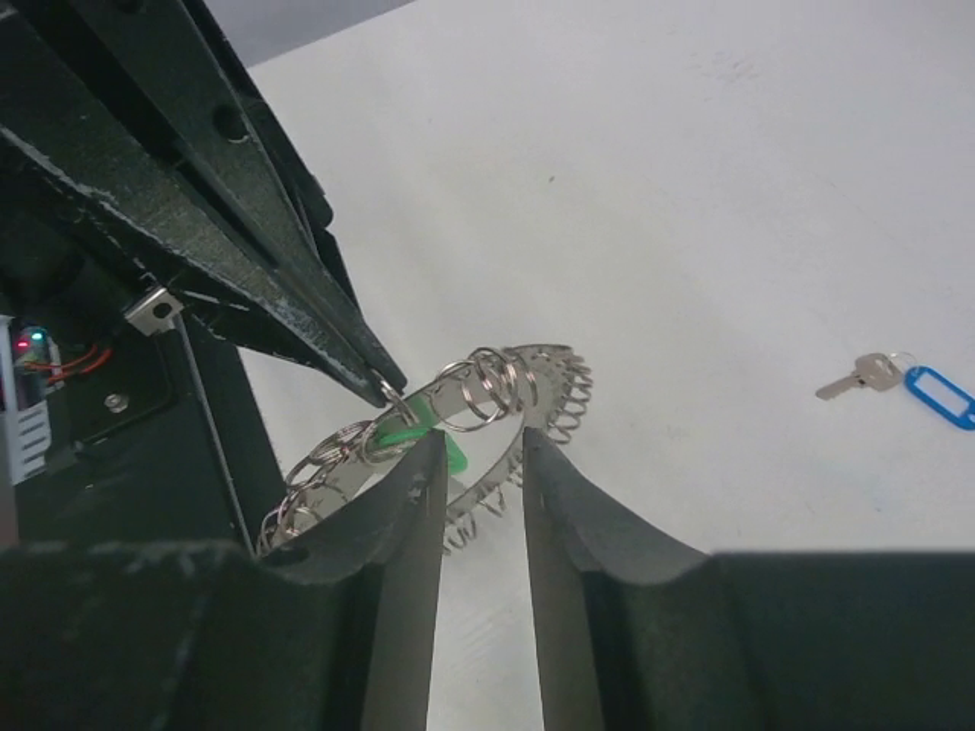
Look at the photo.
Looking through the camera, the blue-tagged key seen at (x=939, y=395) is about 0.355 metres away.
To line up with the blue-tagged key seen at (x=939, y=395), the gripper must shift right.
